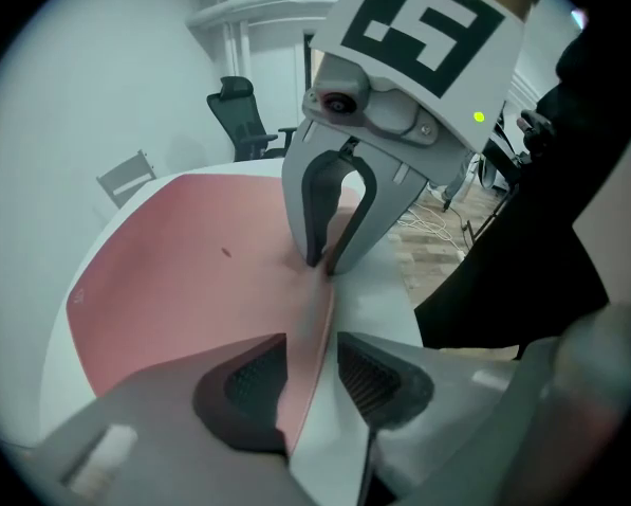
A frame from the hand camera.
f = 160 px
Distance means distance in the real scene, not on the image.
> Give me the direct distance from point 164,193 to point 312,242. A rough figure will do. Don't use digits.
thirty-seven centimetres
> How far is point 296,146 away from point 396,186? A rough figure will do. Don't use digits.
nine centimetres
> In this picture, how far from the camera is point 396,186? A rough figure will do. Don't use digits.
eleven centimetres
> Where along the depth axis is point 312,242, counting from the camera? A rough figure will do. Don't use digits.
fourteen centimetres
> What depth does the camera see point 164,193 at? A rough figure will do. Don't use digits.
twenty-six centimetres
